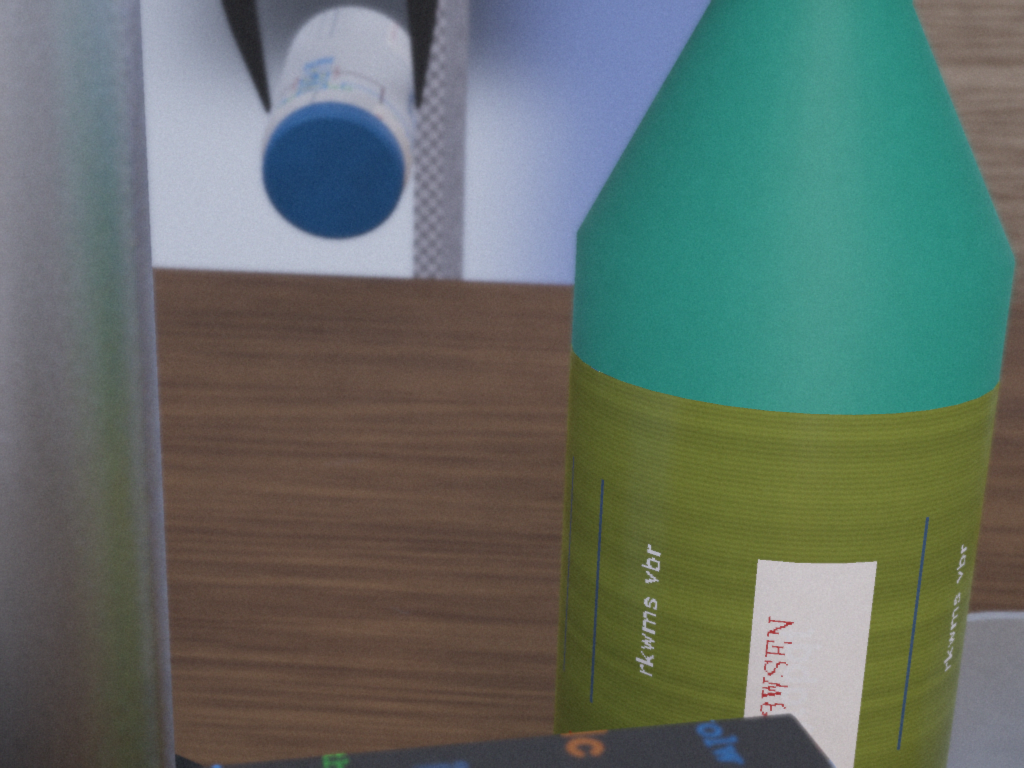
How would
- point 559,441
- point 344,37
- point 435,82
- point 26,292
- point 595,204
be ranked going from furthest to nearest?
point 435,82, point 344,37, point 559,441, point 595,204, point 26,292

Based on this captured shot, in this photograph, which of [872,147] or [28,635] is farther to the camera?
[872,147]

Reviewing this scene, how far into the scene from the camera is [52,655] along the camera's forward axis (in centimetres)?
14.2

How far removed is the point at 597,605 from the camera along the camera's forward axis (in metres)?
0.183

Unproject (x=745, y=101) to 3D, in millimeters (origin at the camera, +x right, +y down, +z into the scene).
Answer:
(29, -35, 163)

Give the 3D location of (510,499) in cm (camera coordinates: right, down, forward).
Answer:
(0.0, 3.4, 39.6)

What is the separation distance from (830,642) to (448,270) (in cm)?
152.0

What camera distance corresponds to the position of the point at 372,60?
2.044 feet

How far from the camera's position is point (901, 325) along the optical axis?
0.158 metres

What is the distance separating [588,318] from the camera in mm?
177

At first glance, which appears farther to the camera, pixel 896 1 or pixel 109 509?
pixel 896 1

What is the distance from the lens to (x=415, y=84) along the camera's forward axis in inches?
24.84

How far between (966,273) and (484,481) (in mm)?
260

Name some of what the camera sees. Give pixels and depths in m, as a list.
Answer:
- jar (341,126): 0.575 m

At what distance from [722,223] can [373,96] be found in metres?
0.455

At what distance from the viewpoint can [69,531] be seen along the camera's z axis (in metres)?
0.140

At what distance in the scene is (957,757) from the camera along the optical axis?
0.257 meters
